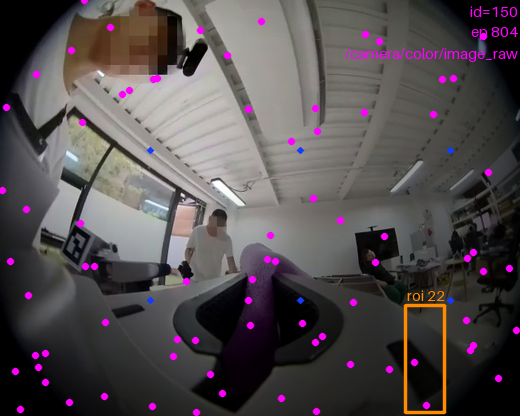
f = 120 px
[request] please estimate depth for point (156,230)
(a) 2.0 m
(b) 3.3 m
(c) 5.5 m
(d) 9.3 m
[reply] (a)
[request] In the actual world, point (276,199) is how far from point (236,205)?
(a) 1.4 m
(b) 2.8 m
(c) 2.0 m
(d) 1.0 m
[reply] (a)
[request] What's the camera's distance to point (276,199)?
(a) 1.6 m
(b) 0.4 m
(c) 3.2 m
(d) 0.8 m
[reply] (c)
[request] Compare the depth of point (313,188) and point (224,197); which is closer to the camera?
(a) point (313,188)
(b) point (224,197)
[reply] (a)
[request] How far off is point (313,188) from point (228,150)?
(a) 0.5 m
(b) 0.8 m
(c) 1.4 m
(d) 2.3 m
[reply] (d)
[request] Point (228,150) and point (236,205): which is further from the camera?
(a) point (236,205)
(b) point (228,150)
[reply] (a)
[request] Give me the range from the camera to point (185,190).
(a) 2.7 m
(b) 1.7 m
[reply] (a)
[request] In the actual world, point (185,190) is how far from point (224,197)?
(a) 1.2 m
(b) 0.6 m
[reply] (a)
